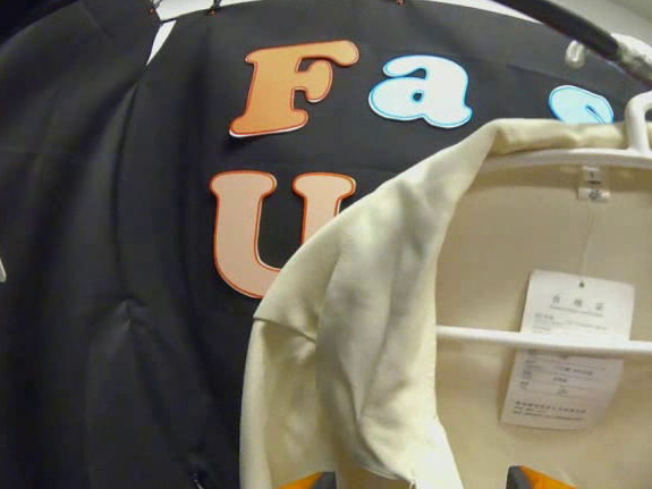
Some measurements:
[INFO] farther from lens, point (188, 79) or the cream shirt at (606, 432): point (188, 79)
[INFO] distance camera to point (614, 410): 11.3 centimeters
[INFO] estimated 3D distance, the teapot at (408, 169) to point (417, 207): not visible
